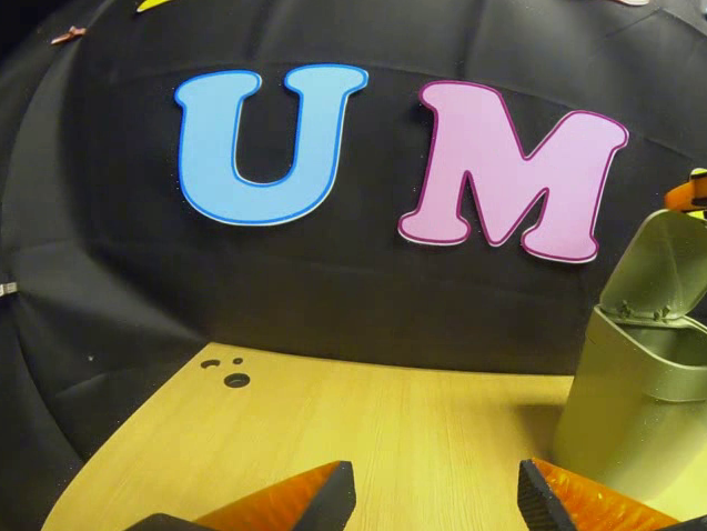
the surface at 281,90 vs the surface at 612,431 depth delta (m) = 0.199
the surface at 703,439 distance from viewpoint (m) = 0.224
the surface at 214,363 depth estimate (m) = 0.722
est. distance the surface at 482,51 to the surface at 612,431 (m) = 0.618
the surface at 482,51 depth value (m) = 0.421
